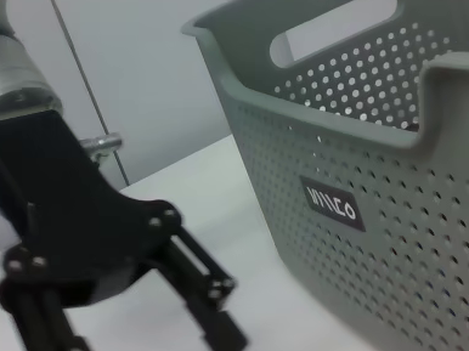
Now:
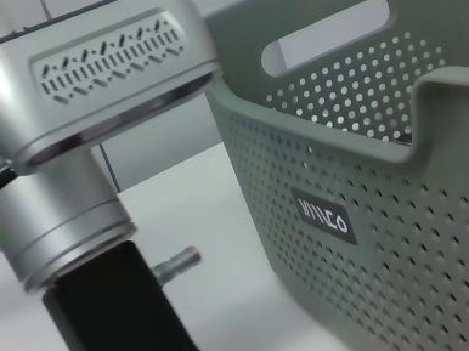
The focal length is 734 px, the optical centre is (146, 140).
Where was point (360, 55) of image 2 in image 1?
[368, 46]
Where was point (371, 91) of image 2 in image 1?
[378, 82]
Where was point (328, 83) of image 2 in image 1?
[336, 74]
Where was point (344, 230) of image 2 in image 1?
[352, 217]
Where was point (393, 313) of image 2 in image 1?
[400, 298]
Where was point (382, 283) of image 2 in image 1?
[390, 269]
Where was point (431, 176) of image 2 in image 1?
[438, 161]
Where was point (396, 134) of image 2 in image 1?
[404, 124]
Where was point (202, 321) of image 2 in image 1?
hidden
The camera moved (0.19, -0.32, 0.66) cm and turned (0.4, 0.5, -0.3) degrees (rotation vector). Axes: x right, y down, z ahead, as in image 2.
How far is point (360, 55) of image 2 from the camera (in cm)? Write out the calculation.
Same point in image 1: (368, 46)
Lens distortion: small
Without the rotation = (368, 46) rotated by (-0.4, -0.5, 0.3) degrees = (361, 53)
Disparity in y = 53 - 55 = -2 px, too small to triangulate
Estimated depth ≈ 57.1 cm
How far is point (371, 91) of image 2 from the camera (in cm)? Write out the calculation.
Same point in image 1: (378, 82)
Lens distortion: small
Without the rotation = (378, 82) rotated by (-0.4, -0.5, 0.3) degrees = (371, 88)
Disparity in y = 88 - 91 = -3 px, too small to triangulate
Estimated depth ≈ 57.9 cm
